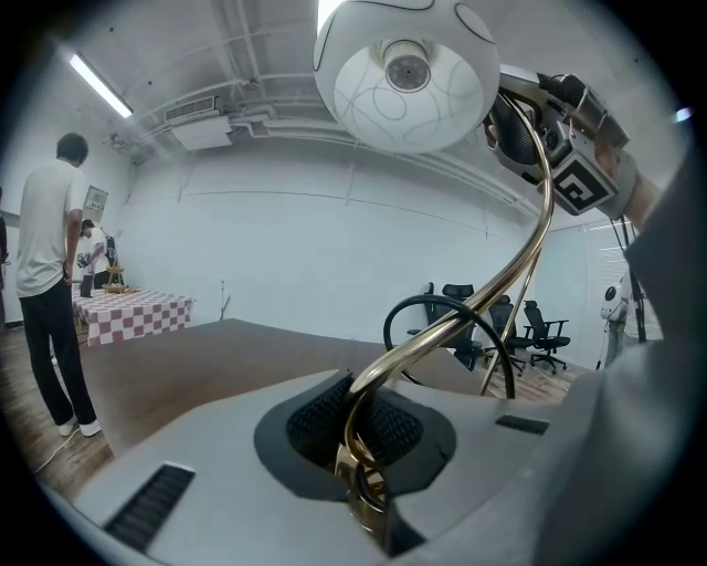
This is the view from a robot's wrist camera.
farther one between the spot at pixel [284, 245] and the spot at pixel [465, 249]: The spot at pixel [465, 249].
lens-to-spot at pixel [476, 250] distance: 2.22 meters.
measured depth of the spot at pixel [380, 329]: 2.02 meters.
viewer distance to the spot at pixel [337, 318]: 1.95 meters.
depth reading for the spot at pixel [367, 255]: 1.99 meters.
the spot at pixel [295, 170] distance from viewpoint: 1.87 meters.
straight-line distance the spot at pixel [295, 170] to the spot at pixel [367, 255]: 1.46 meters.
